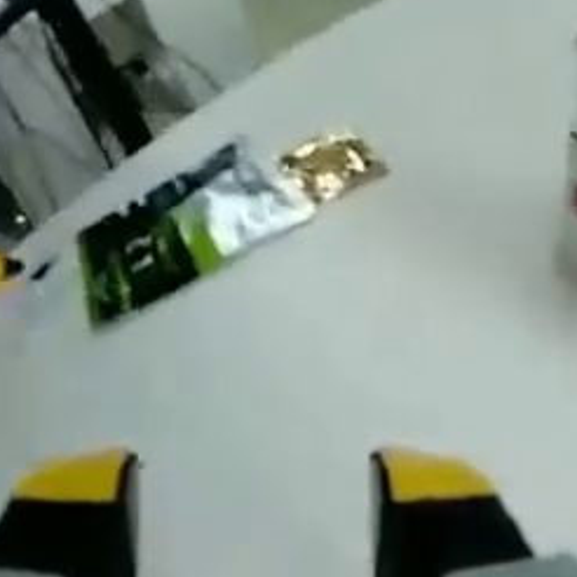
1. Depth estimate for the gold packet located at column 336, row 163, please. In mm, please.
332mm
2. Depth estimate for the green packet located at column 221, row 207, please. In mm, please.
341mm
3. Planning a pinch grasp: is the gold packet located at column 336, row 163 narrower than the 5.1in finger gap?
yes
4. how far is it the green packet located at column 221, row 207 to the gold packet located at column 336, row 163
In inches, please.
3.4in
